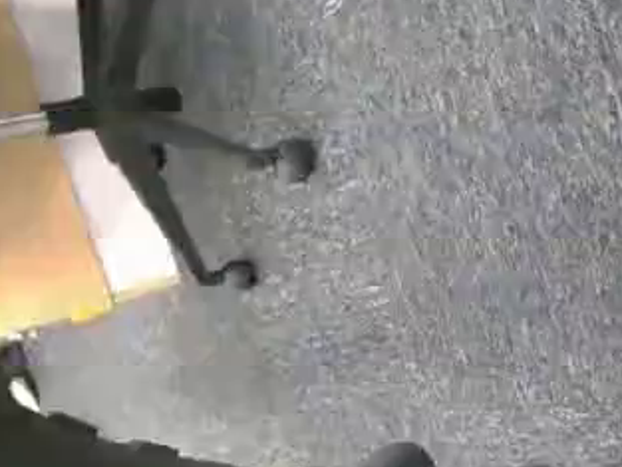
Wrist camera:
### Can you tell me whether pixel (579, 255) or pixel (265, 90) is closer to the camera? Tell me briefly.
Pixel (579, 255) is closer.

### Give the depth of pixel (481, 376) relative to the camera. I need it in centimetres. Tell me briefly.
About 94.7 centimeters.

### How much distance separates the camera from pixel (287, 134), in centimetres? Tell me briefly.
Somewhere near 112.8 centimeters.

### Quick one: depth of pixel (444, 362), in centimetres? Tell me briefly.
Close to 99.8 centimeters.

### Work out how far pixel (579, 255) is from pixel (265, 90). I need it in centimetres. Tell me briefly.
I get 51.4 centimeters.

